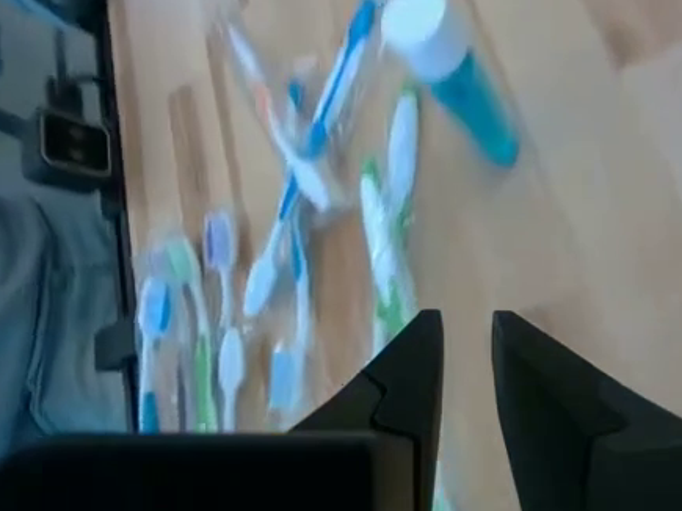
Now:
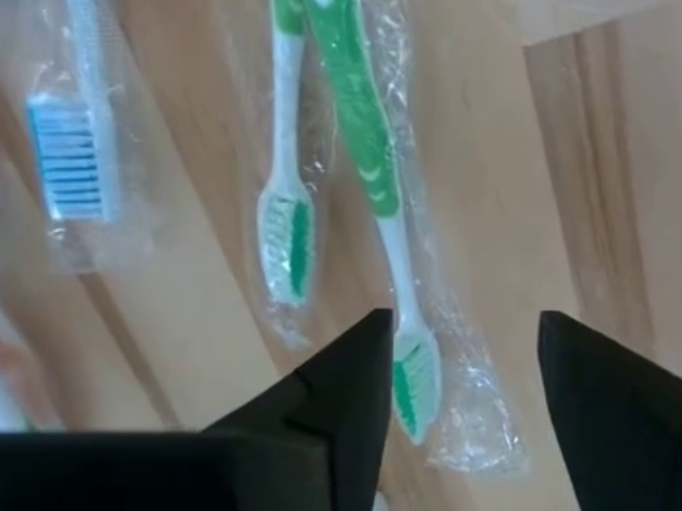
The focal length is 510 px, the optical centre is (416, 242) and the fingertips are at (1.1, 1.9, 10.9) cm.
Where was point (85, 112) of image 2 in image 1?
[293, 357]
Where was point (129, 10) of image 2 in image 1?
[320, 312]
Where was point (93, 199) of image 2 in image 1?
[287, 400]
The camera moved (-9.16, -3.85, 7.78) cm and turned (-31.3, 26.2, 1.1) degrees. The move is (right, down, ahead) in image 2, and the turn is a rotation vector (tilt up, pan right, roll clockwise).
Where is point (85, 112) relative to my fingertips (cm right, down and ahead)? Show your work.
In image 1: (293, 357)
Lens distortion: small
Corrected for the turn = (293, 357) rotated by (31.3, -26.2, -1.1) degrees = (-24, 63)
Disparity in x = -24 − 85 = -109 px
Pixels from centre = -24 − 416 = -440 px
Depth = (focal length × move right − pixels from centre × move ahead) ÷ disparity = (510 × (-9.16) − (-440) × 7.78) ÷ (-109) = (-4671.6 − (-3423.2)) ÷ (-109) = -1248.4 ÷ (-109) = 11.5 cm
Right of the camera ≈ -7.6 cm
Down from the camera ≈ -3.0 cm
Offset = (right, down, depth) − fingertips = (-7.6, -3.0, 11.5) − (1.1, 1.9, 10.9) = (-8.7, -4.9, 0.6) cm
Between the fingers? no
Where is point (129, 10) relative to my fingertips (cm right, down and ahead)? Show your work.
In image 1: (320, 312)
Lens distortion: small
Corrected for the turn = (320, 312) rotated by (31.3, -26.2, -1.1) degrees = (2, 1)
Disparity in x = 2 − 129 = -127 px
Pixels from centre = 2 − 416 = -414 px
Depth = (focal length × move right − pixels from centre × move ahead) ÷ disparity = (510 × (-9.16) − (-414) × 7.78) ÷ (-127) = (-4671.6 − (-3220.92)) ÷ (-127) = -1450.68 ÷ (-127) = 11.4 cm
Right of the camera = (x − centre x) × depth ÷ focal length = (129 − 416) × 11.4 ÷ 510 = -6.4 cm
Down from the camera = (y − centre y) × depth ÷ focal length = (10 − 242) × 11.4 ÷ 510 = -5.2 cm
Offset = (right, down, depth) − fingertips = (-6.4, -5.2, 11.4) − (1.1, 1.9, 10.9) = (-7.5, -7.1, 0.5) cm
Between the fingers? no
